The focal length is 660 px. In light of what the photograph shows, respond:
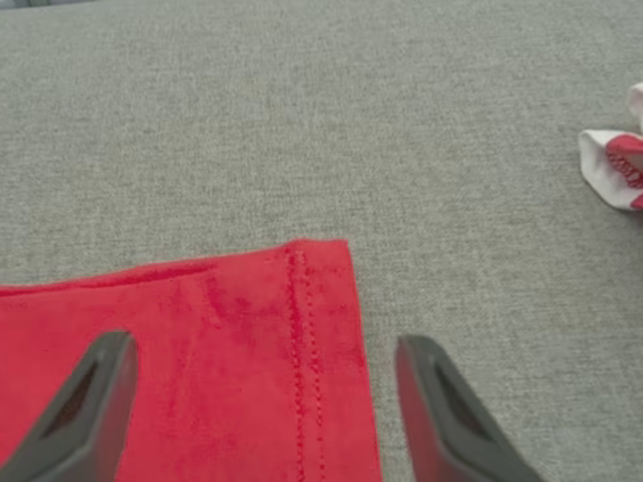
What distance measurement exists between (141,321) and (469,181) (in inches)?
4.18

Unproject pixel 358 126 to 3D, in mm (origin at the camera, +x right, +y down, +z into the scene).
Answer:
(12, -37, 224)

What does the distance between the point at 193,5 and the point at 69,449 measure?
0.249 metres

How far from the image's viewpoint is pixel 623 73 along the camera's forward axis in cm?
24.9

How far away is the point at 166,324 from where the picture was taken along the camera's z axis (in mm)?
165

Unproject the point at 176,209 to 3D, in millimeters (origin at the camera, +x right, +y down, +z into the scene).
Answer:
(-43, -9, 195)

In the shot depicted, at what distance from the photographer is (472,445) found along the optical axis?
0.272ft

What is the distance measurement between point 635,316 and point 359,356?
7.3cm

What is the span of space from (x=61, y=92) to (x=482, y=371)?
177 millimetres

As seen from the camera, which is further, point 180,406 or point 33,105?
point 33,105

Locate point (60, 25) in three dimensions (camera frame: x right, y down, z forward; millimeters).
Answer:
(-113, -94, 284)

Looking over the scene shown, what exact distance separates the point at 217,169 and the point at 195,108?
0.034 metres

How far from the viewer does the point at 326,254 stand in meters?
0.179

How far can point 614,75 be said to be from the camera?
248mm

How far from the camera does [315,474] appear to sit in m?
0.141

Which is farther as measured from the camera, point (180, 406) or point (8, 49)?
point (8, 49)

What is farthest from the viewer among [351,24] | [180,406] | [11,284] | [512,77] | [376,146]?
[351,24]

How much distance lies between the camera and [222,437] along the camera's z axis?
0.146 metres

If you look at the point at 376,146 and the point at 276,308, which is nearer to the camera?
the point at 276,308

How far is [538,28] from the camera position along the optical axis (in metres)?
0.272

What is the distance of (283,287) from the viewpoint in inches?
6.71

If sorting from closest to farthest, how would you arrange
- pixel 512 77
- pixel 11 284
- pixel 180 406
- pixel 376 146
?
pixel 180 406 < pixel 11 284 < pixel 376 146 < pixel 512 77

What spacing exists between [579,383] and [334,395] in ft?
0.194
